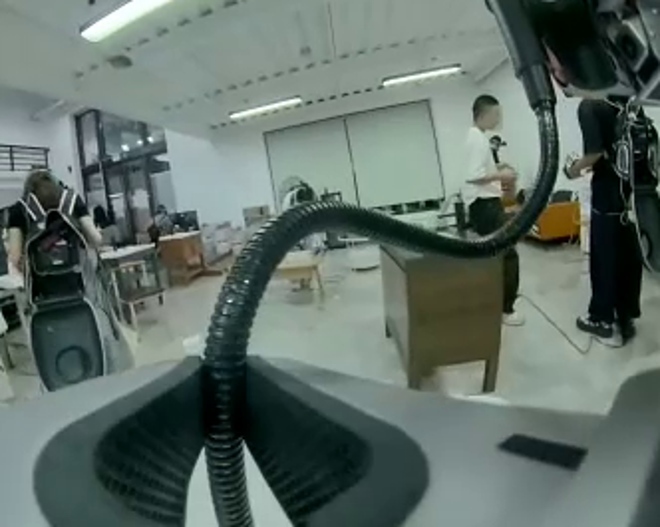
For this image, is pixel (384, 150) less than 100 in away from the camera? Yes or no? No.
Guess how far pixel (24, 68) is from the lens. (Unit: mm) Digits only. 1377
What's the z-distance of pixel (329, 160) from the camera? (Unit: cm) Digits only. 501.4
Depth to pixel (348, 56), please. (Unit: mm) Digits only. 3674
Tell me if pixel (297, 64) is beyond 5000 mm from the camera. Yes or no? No.
